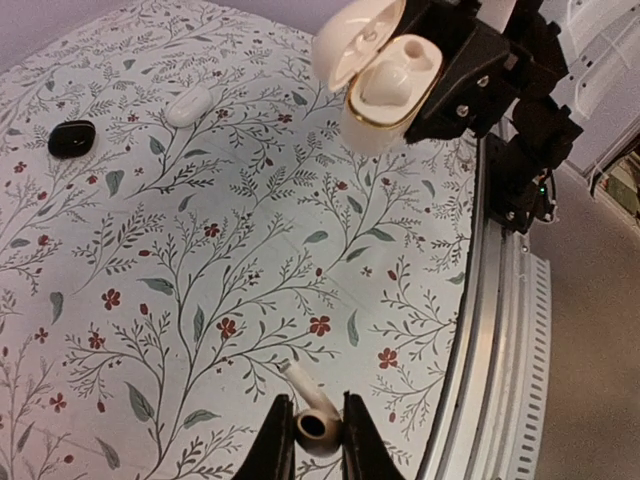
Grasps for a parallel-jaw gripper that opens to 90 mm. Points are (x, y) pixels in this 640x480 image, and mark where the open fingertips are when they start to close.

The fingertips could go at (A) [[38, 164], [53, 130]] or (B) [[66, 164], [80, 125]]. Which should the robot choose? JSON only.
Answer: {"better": "B", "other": "slips"}

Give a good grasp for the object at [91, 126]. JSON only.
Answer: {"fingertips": [[40, 147], [109, 141]]}

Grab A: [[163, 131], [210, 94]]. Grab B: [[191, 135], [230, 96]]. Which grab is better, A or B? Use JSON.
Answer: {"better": "A", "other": "slips"}

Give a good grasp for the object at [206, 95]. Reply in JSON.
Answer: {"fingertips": [[165, 103], [213, 125]]}

